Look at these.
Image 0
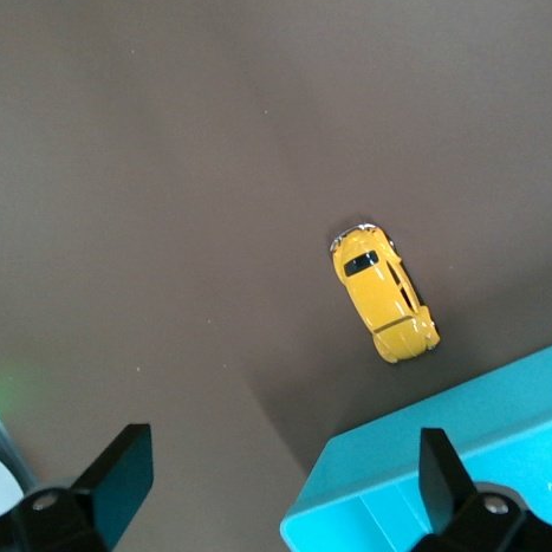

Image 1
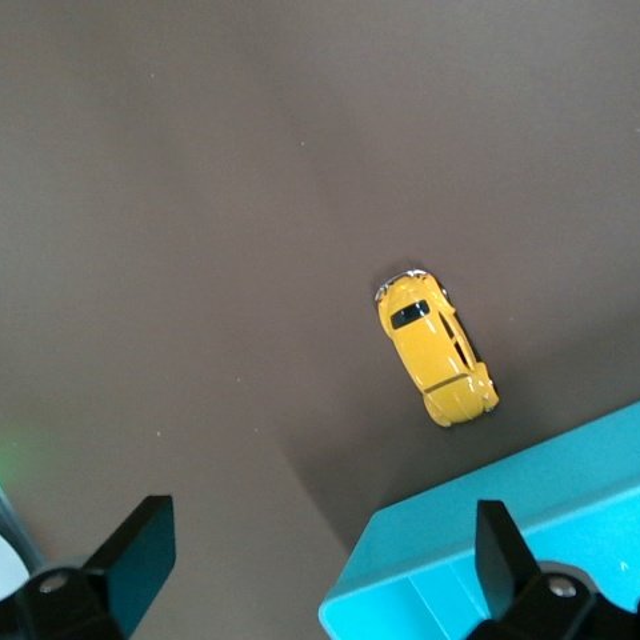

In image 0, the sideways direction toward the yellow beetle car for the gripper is right.
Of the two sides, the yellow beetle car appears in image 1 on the right.
